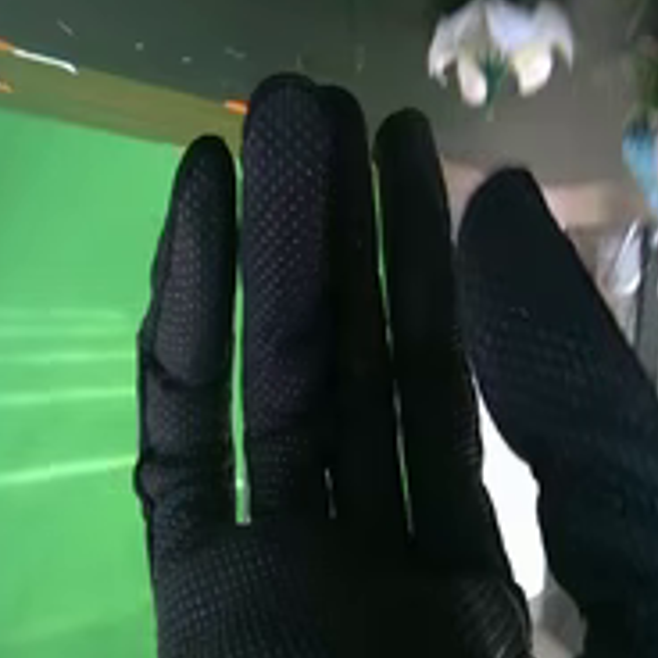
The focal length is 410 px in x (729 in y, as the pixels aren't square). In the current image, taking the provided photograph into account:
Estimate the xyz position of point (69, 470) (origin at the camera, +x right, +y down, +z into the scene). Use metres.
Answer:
(-0.648, 0.199, 1.024)

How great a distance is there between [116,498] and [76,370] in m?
0.217

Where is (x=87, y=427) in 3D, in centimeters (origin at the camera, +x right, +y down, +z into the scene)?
(-61.4, 14.1, 104.0)

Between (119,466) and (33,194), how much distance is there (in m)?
0.428

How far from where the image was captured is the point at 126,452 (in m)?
1.093

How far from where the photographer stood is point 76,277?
3.312ft

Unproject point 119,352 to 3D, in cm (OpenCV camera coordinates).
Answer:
(-54.7, 3.4, 106.8)

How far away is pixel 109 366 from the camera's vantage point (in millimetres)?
1057

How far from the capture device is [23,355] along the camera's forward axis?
967 millimetres

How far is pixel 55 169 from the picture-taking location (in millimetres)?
977

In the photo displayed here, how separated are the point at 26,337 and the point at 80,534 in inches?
12.02

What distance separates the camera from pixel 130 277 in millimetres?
1068

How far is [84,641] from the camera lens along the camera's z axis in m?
1.068

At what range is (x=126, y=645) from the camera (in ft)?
3.717

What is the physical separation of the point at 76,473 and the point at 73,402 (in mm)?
103

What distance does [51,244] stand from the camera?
3.225 feet

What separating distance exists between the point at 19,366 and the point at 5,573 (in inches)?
10.85
